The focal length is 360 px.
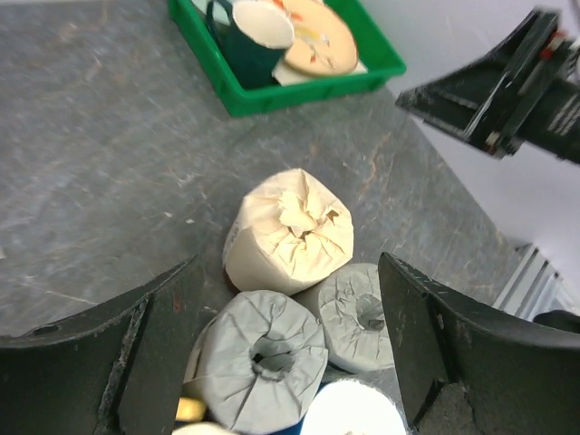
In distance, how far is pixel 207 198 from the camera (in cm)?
43.9

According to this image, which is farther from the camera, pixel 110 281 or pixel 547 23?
pixel 110 281

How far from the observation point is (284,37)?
0.449m

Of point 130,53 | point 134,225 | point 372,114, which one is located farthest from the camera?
point 372,114

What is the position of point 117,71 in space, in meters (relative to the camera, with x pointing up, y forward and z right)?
(0.193, 0.459, -0.232)

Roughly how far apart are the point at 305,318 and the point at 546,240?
58.4cm

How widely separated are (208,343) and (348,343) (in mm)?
123

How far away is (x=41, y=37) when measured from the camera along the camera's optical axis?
17.00 inches

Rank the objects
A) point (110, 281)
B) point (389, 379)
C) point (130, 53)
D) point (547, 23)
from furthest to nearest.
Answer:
point (130, 53) → point (389, 379) → point (110, 281) → point (547, 23)

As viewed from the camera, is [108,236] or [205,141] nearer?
[108,236]

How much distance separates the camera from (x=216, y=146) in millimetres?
476

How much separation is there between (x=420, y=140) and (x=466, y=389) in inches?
26.41

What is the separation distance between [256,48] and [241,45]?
0.071 feet

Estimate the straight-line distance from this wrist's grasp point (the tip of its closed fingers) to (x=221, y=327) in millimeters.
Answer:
154

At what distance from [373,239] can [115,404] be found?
0.478 m

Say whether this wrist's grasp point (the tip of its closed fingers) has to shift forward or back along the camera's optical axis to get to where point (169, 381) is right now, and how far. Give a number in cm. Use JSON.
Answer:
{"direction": "back", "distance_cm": 4.2}

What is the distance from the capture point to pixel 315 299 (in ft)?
1.066

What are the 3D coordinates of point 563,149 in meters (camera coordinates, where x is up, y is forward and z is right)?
(0.055, 0.280, 0.214)

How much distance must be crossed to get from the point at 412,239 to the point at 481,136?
0.281m

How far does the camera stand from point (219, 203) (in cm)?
44.4

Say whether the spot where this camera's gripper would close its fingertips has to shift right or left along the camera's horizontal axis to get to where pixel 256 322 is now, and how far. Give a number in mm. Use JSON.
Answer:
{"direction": "left", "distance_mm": 29}

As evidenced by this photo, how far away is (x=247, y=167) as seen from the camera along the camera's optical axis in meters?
0.484

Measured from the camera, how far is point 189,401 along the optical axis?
261 millimetres

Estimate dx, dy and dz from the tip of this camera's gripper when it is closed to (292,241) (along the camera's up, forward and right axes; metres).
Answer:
(-0.003, 0.182, -0.001)

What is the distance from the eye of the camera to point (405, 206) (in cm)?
58.7

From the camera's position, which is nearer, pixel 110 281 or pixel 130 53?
pixel 110 281

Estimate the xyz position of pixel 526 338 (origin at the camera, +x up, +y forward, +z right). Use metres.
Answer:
(-0.022, 0.065, 0.043)
